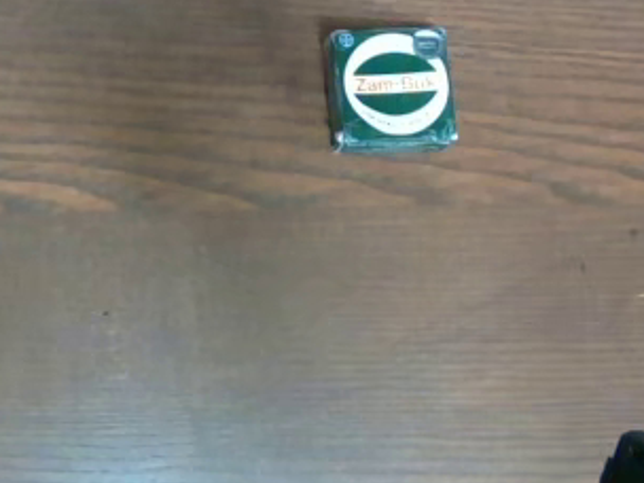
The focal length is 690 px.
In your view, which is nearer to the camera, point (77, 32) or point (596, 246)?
point (77, 32)

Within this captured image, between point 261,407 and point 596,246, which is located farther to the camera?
point 596,246

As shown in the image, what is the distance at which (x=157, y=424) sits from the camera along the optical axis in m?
0.344

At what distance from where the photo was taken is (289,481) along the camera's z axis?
352 millimetres

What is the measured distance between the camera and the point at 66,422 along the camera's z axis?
33.6 cm

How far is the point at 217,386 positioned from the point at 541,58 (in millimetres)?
263

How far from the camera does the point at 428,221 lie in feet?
1.260

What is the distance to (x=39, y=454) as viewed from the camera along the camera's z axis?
332 mm

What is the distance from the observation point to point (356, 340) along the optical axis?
0.368m

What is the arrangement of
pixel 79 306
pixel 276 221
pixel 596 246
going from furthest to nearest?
1. pixel 596 246
2. pixel 276 221
3. pixel 79 306

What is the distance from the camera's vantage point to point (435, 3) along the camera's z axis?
1.325 feet

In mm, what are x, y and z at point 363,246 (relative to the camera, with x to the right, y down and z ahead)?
(21, 3, 376)

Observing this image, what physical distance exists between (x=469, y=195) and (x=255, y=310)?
135 mm

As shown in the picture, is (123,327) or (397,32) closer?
(123,327)

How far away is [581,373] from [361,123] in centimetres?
18.2

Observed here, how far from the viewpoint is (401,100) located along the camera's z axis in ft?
1.195

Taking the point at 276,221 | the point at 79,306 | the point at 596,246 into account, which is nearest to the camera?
the point at 79,306

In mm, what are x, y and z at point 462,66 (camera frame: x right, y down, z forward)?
(80, -100, 401)

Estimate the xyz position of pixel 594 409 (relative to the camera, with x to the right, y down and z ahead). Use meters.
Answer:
(0.146, 0.091, 0.386)

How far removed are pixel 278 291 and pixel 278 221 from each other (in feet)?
0.123

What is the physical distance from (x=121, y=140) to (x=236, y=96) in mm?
67

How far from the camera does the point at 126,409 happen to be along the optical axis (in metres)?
0.342

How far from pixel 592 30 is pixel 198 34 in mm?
233
